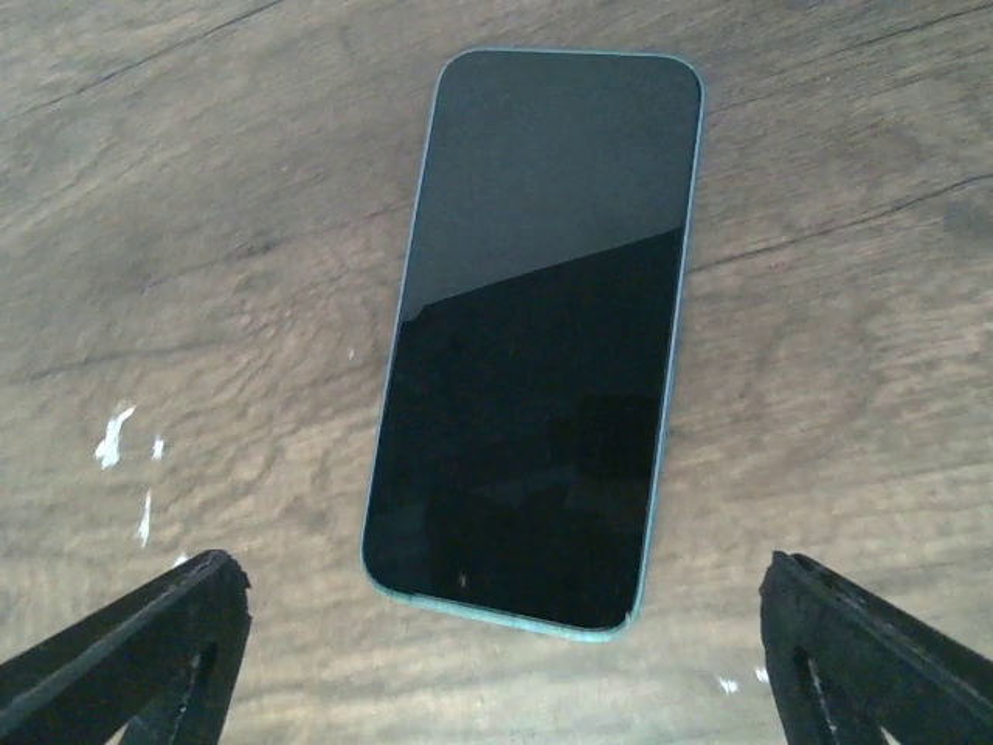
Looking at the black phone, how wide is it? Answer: 0.071 m.
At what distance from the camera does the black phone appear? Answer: 0.155 m.
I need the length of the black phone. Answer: 0.148 m.
